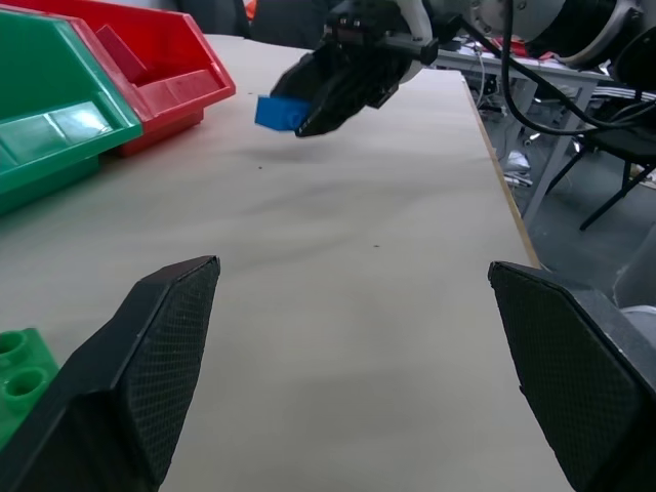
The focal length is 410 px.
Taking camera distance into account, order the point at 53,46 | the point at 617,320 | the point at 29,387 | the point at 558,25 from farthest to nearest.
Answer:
the point at 558,25 → the point at 53,46 → the point at 29,387 → the point at 617,320

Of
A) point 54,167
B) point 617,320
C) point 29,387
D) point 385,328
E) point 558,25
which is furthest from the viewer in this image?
point 558,25

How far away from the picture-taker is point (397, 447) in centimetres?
11.5

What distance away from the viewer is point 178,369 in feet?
0.244

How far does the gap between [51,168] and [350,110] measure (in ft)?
0.579

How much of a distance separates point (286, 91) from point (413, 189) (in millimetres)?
110

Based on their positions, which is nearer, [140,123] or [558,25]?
[140,123]

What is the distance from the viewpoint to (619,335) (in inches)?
2.49

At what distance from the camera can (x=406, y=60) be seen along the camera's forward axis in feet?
0.851

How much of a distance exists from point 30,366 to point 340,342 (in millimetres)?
93

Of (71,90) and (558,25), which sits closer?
(71,90)

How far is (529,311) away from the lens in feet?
0.273

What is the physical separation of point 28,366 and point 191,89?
234 millimetres

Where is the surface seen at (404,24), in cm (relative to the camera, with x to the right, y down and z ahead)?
(4.7, -13.5, 24.1)

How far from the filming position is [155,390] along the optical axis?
2.56 inches

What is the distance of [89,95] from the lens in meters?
0.222

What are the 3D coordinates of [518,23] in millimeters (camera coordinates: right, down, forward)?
(135, -158, 279)

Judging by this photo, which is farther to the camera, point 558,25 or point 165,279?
point 558,25

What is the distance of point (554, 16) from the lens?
27.6cm

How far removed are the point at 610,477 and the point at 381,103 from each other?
263mm

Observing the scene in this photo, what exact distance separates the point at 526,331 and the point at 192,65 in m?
0.328

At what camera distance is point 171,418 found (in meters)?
0.071

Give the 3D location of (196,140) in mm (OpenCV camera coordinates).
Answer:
(-98, -81, 302)
